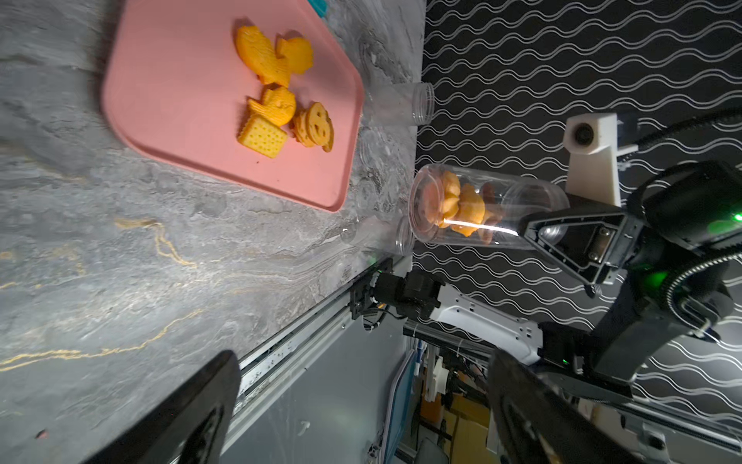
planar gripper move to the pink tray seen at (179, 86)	left by 15.0 cm and up by 8.4 cm
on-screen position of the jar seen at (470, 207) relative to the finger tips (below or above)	above
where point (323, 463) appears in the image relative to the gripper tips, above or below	below
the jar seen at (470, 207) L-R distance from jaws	right by 9.1 cm
